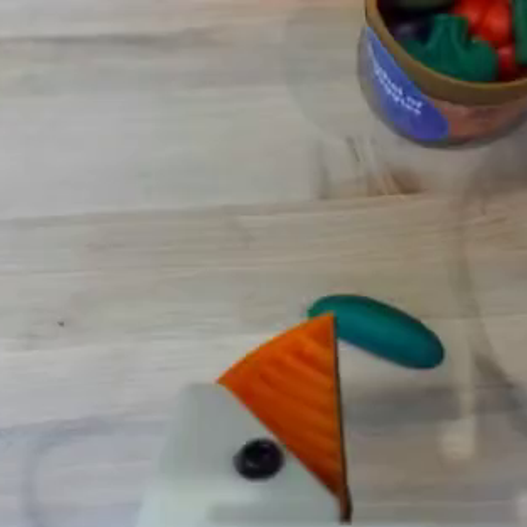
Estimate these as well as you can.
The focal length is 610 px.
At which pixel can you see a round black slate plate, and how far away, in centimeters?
Not in frame
